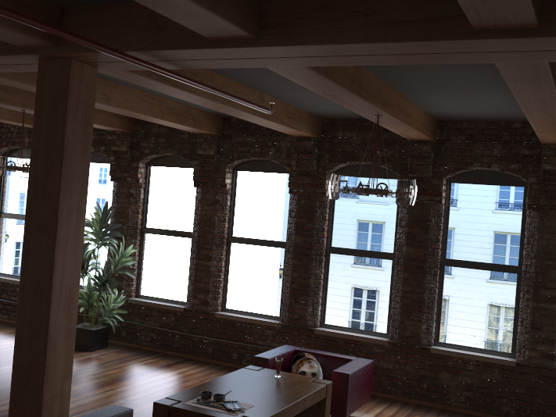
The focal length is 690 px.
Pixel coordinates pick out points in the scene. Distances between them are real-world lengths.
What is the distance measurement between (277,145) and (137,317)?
3288mm

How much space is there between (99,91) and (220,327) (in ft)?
12.6

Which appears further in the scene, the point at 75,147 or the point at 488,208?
the point at 488,208

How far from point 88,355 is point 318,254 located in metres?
3.38

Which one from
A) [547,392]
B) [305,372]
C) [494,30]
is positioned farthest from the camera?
[547,392]

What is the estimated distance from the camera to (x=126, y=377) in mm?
8325

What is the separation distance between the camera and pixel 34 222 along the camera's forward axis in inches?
184

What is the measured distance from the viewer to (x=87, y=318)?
34.2 feet

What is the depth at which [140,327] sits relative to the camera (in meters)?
10.0

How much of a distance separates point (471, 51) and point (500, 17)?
483 millimetres

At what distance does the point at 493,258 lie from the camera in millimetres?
8251

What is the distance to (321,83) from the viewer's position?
16.7 feet

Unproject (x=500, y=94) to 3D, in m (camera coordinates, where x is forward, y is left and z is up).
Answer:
(6.39, -2.02, 1.05)

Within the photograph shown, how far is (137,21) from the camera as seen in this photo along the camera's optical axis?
4236mm

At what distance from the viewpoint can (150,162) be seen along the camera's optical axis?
10240 mm

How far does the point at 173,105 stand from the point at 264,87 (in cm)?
185

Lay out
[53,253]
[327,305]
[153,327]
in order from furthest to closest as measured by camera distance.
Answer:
[153,327] → [327,305] → [53,253]

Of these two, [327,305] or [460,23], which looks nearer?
[460,23]

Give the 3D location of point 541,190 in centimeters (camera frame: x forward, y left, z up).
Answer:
(780, -292, 20)

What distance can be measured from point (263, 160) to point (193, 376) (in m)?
3.01

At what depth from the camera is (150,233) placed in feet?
33.5

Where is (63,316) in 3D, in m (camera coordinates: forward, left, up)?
(4.73, 1.48, -0.75)

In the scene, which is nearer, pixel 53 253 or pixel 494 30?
pixel 494 30
